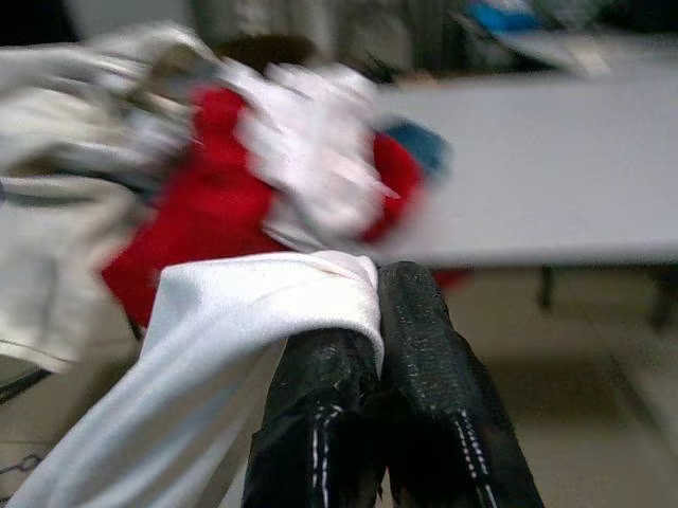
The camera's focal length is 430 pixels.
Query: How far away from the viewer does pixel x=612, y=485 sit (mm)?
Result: 832
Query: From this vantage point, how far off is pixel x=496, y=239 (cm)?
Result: 38.8
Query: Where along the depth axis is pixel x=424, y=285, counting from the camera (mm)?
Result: 77
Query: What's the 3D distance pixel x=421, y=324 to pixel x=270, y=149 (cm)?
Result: 34.7
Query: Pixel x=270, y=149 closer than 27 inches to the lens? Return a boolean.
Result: True
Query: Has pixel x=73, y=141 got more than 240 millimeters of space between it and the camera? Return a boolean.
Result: True
